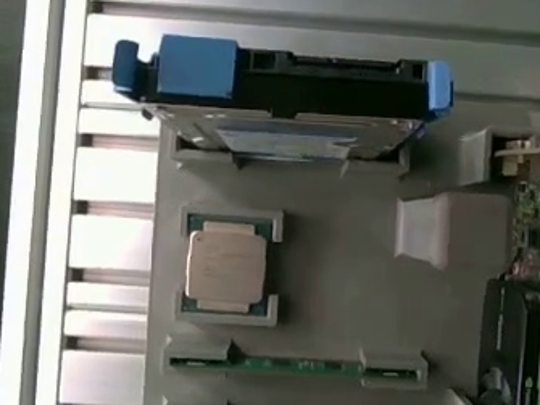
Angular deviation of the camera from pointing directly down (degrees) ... 4
